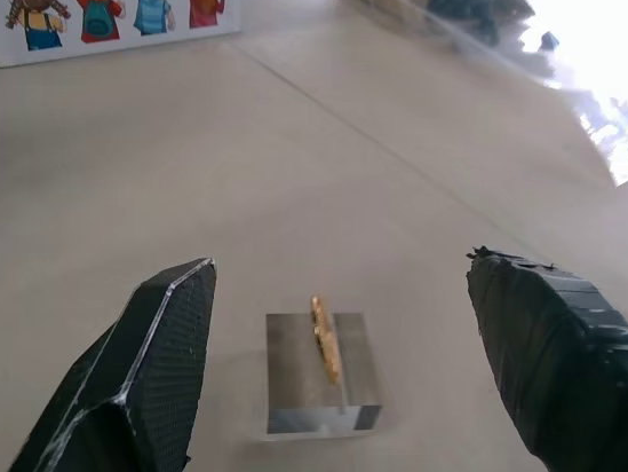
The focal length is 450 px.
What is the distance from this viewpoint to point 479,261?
10.0 cm

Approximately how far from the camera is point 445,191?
0.734ft

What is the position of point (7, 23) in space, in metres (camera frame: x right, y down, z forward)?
(-0.177, -0.123, 0.254)

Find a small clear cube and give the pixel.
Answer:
(316, 390)

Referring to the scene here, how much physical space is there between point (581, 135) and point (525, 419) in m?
0.257

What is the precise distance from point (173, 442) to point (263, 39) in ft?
1.053

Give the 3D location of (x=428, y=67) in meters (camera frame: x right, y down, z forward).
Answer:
(0.084, -0.124, 0.334)

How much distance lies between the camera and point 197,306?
0.088 m

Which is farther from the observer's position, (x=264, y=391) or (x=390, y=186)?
(x=390, y=186)

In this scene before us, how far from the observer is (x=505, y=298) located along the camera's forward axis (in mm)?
86

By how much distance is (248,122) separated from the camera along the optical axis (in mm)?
252

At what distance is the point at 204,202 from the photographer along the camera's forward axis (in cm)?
19.8

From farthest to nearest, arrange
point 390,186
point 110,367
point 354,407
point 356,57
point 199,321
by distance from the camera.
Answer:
point 356,57 → point 390,186 → point 354,407 → point 199,321 → point 110,367

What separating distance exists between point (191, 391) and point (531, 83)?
1.099 feet

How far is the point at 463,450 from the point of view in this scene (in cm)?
13.1

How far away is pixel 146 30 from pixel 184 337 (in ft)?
0.935

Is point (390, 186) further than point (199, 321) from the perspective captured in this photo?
Yes

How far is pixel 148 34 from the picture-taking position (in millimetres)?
302
